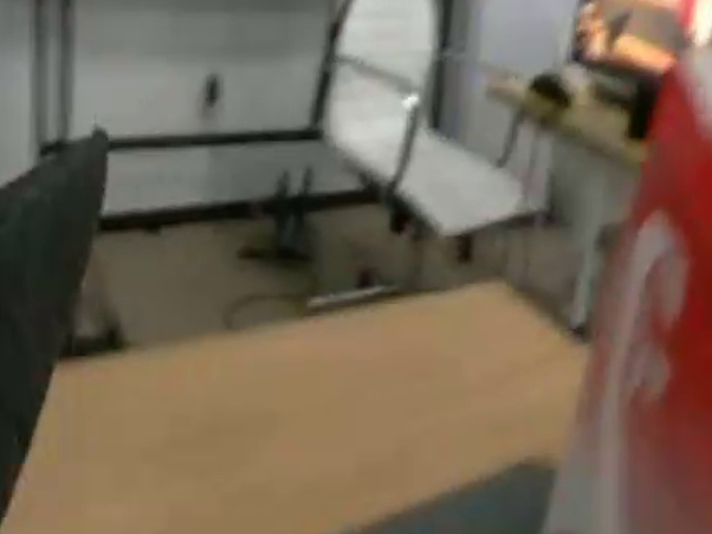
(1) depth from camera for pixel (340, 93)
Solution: 8.0 feet
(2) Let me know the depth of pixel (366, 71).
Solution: 7.5 feet
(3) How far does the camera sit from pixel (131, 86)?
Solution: 9.6 feet
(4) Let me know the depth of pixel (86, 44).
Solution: 9.2 feet
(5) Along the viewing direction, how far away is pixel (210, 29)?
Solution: 9.9 feet
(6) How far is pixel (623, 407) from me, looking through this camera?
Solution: 1.2 feet
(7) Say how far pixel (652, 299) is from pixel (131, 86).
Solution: 9.2 feet
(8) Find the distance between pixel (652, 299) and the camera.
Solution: 1.1 feet
